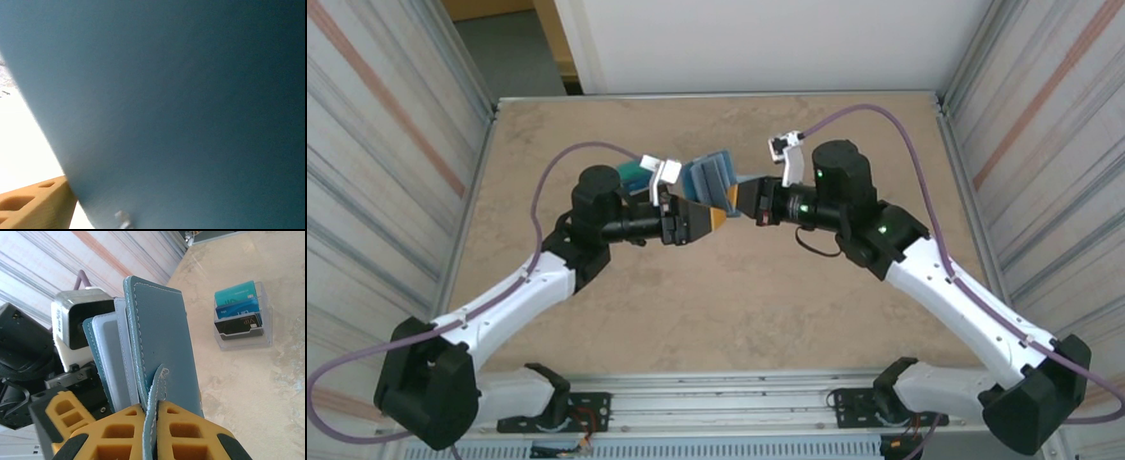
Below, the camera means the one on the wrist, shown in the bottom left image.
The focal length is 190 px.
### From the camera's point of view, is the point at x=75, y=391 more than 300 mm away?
no

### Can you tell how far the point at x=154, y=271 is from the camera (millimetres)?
780

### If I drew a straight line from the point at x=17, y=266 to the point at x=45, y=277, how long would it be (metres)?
0.075

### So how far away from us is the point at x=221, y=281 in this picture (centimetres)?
54.8

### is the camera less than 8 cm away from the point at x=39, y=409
no

